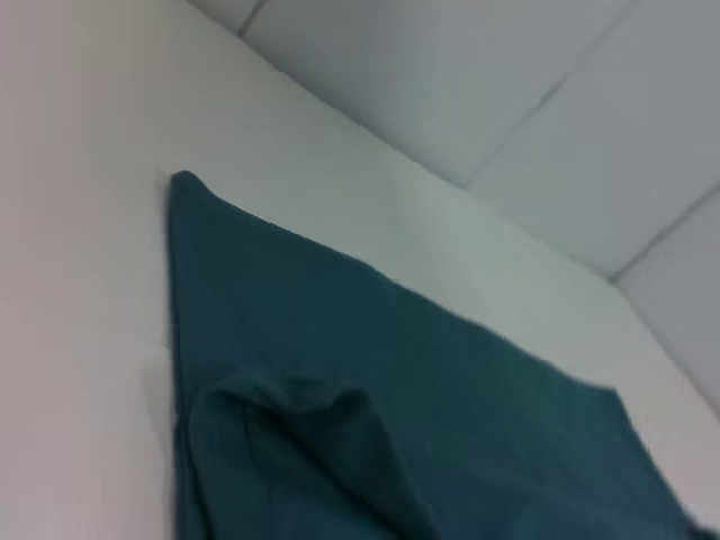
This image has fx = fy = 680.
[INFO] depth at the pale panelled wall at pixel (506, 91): 92.8 cm
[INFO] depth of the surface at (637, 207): 111.1 cm
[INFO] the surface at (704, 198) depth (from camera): 112.4 cm
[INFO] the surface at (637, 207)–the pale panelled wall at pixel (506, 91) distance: 33.9 cm
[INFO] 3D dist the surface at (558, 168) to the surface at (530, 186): 4.8 cm
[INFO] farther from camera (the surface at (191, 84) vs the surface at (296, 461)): the surface at (191, 84)
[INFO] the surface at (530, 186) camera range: 103.6 cm
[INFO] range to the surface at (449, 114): 93.0 cm
